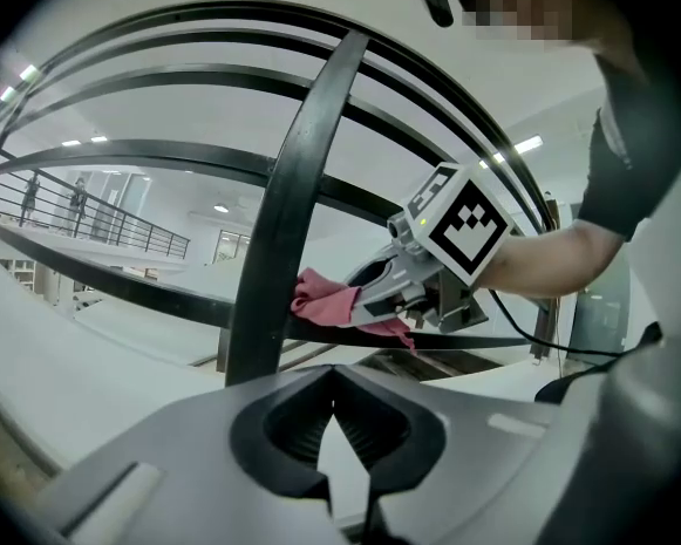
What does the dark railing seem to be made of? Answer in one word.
Metal
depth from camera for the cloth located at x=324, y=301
0.18 metres.
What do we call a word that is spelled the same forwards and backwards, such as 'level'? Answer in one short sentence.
It is called a palindrome.
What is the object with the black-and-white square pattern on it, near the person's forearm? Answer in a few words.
A hand-held gripper with a marker cube
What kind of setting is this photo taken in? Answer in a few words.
Inside a bright, white-walled building
